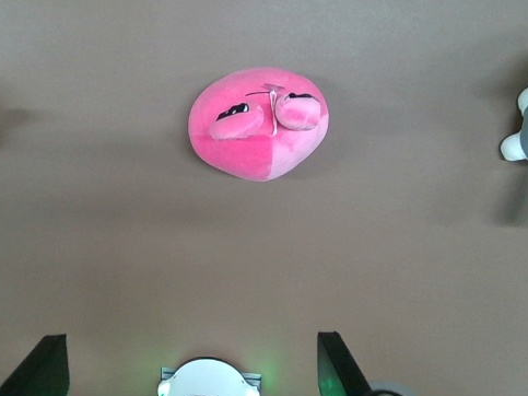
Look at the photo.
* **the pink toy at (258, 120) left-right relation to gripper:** right
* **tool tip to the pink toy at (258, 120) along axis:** 32 cm
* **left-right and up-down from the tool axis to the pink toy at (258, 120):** 6 cm right, then 10 cm up
